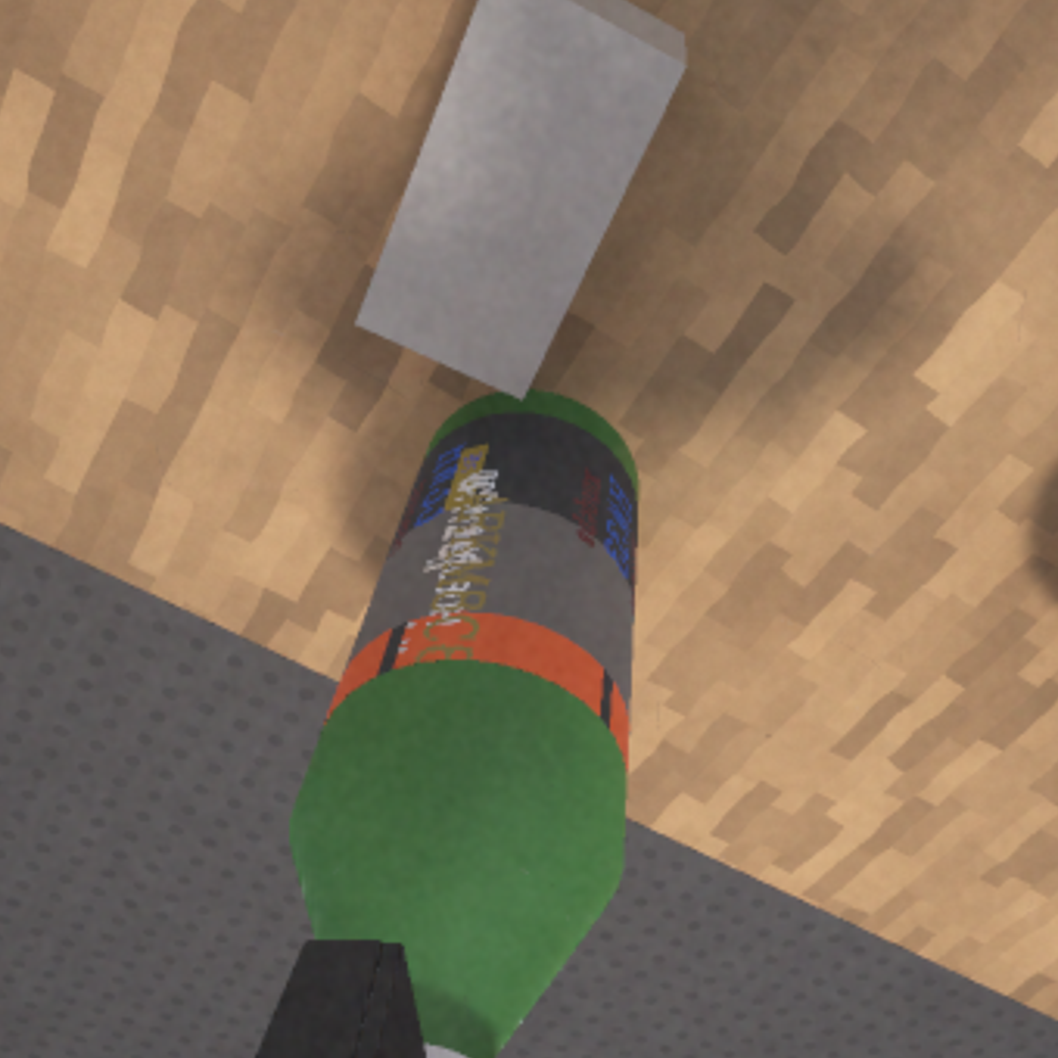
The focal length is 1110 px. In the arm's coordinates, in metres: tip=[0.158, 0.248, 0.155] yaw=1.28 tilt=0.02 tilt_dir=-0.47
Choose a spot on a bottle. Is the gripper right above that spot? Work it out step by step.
Bottle: at (480, 751)
Going straight down, the gripper lands at: (705, 311)
Offset right in the picture ~ -0.045 m
Offset up in the picture ~ -0.026 m
Picture right, in the arm's axes = (cos(yaw), sin(yaw)) = (cos(1.28), sin(1.28)) = (0.287, 0.958)
Picture up, in the arm's axes = (-sin(yaw), cos(yaw)) = (-0.958, 0.287)
Move = offset right * picture right + offset up * picture up = -0.045 * (0.287, 0.958) + (-0.026) * (-0.958, 0.287) = (0.012, -0.051) m
Goal = tip + move = (0.158, 0.248) + (0.012, -0.051) = (0.170, 0.197) m
Distance to move = sqrt(0.012**2 + (-0.051)**2) = 0.052 m
Lined up (within 0.02 m)? 0.052 >= 0.02, so no
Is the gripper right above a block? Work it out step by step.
Block: at (521, 169)
Going straight down, the gripper lands at: (705, 311)
Offset right in the picture ~ -0.043 m
Offset up in the picture ~ 0.051 m
Picture right, in the arm's axes = (cos(yaw), sin(yaw)) = (cos(1.28), sin(1.28)) = (0.287, 0.958)
Picture up, in the arm's axes = (-sin(yaw), cos(yaw)) = (-0.958, 0.287)
Move = offset right * picture right + offset up * picture up = -0.043 * (0.287, 0.958) + 0.051 * (-0.958, 0.287) = (-0.061, -0.027) m
Goal = tip + move = (0.158, 0.248) + (-0.061, -0.027) = (0.097, 0.221) m
Distance to move = sqrt((-0.061)**2 + (-0.027)**2) = 0.067 m
Lined up (within 0.02 m)? 0.067 >= 0.02, so no
